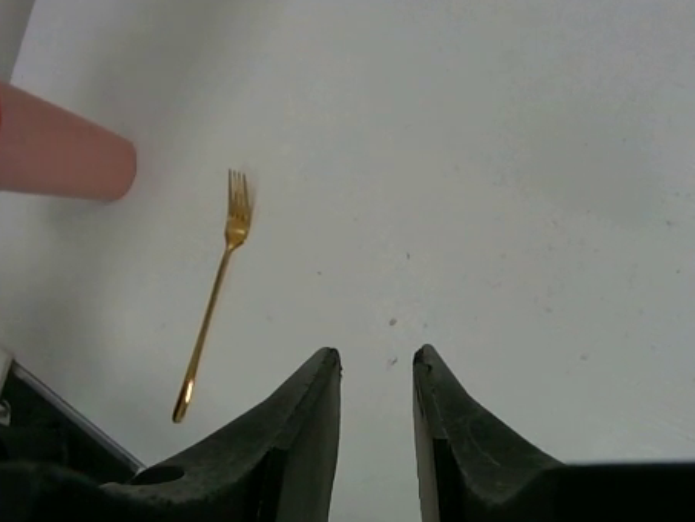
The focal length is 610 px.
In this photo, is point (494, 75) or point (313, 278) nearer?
point (494, 75)

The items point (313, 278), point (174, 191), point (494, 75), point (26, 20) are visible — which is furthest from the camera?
point (26, 20)

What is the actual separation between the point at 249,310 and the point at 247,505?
41.7 cm

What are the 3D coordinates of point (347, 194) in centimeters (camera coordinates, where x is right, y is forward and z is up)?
(0.1, 44.0, 4.8)

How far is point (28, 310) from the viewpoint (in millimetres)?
625

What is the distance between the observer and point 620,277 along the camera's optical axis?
334 millimetres

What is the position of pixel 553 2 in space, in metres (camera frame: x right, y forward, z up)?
(0.127, 0.368, 0.160)

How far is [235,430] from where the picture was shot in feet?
0.31

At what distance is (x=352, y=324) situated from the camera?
0.43 meters

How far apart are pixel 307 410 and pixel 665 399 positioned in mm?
285

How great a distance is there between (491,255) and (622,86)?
12.5 cm

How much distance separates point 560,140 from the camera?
0.36 meters

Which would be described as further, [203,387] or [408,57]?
[203,387]

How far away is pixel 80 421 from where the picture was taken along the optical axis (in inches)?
22.28

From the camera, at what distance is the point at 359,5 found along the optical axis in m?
0.45

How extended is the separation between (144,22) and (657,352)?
51.4 centimetres

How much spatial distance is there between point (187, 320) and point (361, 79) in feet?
0.78

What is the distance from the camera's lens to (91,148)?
0.52 metres

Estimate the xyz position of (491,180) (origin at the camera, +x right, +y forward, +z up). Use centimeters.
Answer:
(9.2, 38.2, 5.1)

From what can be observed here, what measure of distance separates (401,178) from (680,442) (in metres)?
0.24

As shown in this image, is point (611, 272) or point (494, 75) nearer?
point (611, 272)

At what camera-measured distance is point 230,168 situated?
50.2cm

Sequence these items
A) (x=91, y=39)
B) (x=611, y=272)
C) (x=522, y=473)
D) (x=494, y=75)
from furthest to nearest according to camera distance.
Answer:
(x=91, y=39) > (x=494, y=75) > (x=611, y=272) > (x=522, y=473)
